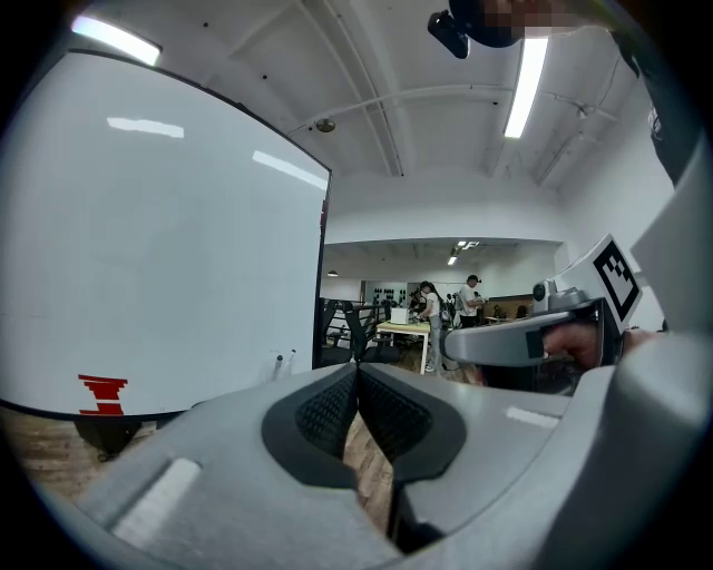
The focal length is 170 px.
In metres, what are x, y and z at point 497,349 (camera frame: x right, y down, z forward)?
(0.093, 0.044, 0.086)

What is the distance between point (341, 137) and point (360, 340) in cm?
299.4

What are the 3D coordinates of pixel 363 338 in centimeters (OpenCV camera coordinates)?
(11.5, 80.3, 227.1)

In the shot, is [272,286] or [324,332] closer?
[272,286]

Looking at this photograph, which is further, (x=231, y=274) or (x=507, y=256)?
(x=507, y=256)

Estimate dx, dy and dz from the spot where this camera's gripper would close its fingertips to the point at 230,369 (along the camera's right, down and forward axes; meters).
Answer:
(-0.345, 0.182, 0.249)

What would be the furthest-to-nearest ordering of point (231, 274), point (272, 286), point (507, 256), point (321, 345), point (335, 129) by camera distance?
point (507, 256), point (335, 129), point (321, 345), point (272, 286), point (231, 274)

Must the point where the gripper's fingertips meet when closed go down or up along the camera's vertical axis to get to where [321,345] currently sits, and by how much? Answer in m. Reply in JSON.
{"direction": "down", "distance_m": 0.202}

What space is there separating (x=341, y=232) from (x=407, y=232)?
3.891 ft

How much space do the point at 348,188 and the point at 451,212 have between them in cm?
193.3

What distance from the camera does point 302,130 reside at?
1939 mm

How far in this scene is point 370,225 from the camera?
2.820 metres

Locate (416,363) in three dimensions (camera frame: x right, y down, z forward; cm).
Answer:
(112.3, 152.3, 283.8)

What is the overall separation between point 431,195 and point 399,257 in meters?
2.341

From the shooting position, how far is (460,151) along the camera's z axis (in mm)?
1967

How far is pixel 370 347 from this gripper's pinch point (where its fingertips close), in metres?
2.361

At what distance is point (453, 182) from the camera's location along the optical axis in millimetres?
2311

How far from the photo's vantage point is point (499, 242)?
2.169 metres

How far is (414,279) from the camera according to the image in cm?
452.0

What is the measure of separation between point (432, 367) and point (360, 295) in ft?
9.015

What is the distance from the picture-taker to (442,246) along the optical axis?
430.0cm

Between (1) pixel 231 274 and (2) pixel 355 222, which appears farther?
(2) pixel 355 222

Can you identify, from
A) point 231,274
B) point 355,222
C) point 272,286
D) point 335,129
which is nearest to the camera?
point 231,274

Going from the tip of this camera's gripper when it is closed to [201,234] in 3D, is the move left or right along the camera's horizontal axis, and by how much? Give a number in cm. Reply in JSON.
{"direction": "left", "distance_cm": 37.9}

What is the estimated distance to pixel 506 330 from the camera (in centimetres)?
8.6

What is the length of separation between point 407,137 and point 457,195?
118.4 centimetres

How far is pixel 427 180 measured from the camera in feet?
8.146
